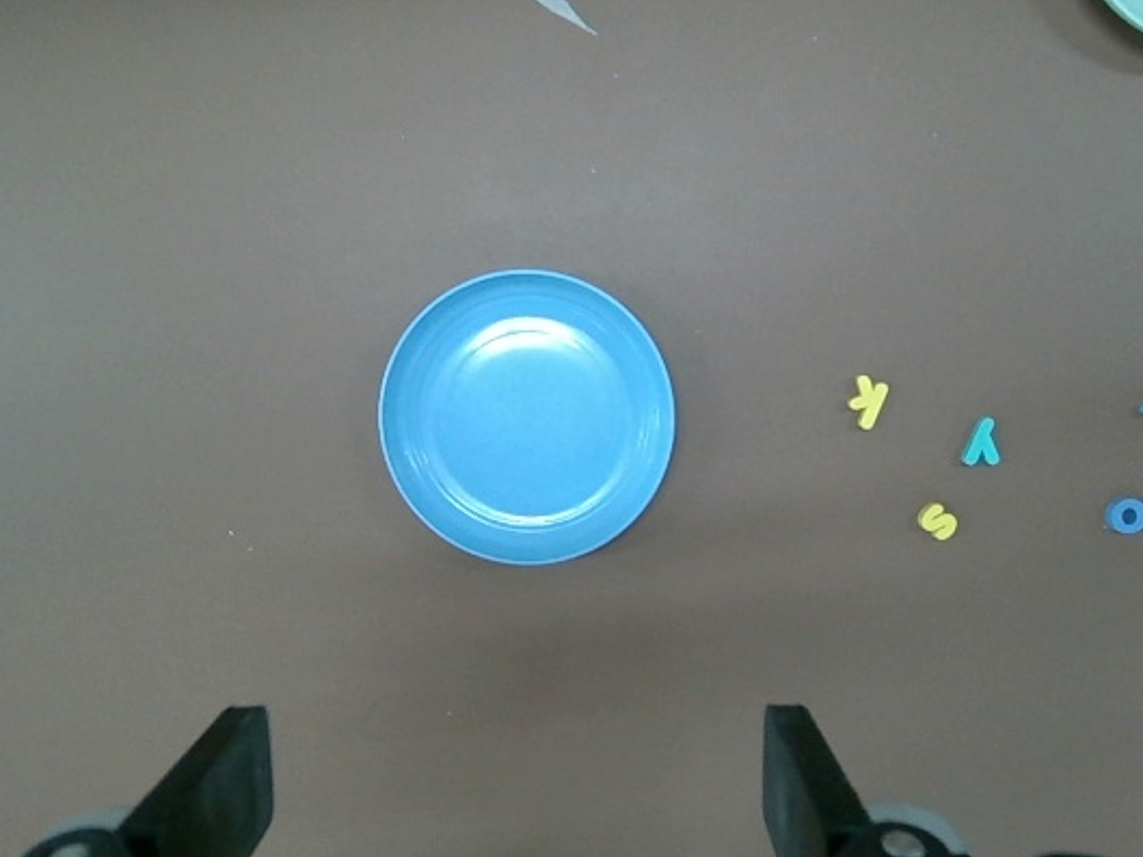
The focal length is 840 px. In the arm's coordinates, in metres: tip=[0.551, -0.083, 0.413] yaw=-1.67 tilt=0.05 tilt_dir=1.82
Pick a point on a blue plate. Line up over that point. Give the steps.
Blue plate: at (526, 400)
Going straight down, the gripper lands at: (584, 437)
Offset right in the image ≈ -0.040 m
Offset up in the image ≈ 0.025 m
Image right, in the arm's axes = (cos(yaw), sin(yaw)) = (cos(-1.67), sin(-1.67)) = (-0.099, -0.995)
Image up, in the arm's axes = (-sin(yaw), cos(yaw)) = (0.995, -0.099)
Move = offset right * image right + offset up * image up = -0.040 * (-0.099, -0.995) + 0.025 * (0.995, -0.099) = (0.029, 0.037) m
Target = tip + move = (0.551, -0.083) + (0.029, 0.037) = (0.580, -0.046) m
Distance to move = sqrt(0.029^2 + 0.037^2) = 0.047 m
Lined up to begin with (within 0.02 m)? 0.047 >= 0.02, so no
